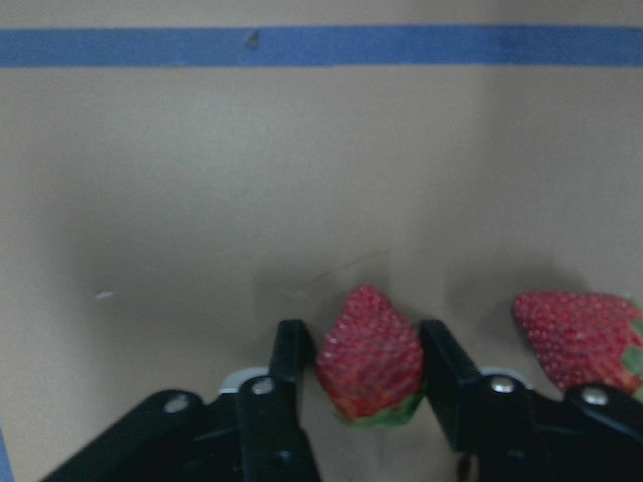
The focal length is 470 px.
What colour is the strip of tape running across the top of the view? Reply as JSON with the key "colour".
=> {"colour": "blue"}
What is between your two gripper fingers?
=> A strawberry
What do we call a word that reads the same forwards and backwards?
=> A word that reads the same in both directions is called a palindrome.
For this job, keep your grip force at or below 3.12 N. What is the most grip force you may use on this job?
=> 3.12 N
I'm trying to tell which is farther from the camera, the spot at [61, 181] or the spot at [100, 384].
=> The spot at [100, 384].
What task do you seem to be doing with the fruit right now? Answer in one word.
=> Grasping
